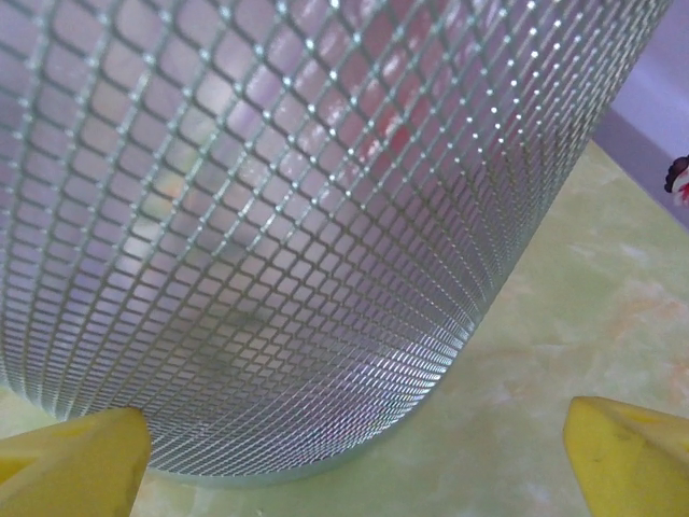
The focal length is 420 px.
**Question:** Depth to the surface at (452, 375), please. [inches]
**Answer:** Close to 7 in.

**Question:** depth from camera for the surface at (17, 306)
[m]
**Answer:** The surface at (17, 306) sits about 0.07 m away.

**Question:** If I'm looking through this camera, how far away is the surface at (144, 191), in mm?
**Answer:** That's 61 mm.

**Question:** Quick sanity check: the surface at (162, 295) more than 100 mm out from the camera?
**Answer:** nope

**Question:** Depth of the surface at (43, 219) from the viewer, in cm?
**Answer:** About 6 cm.

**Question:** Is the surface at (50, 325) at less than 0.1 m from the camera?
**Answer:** yep

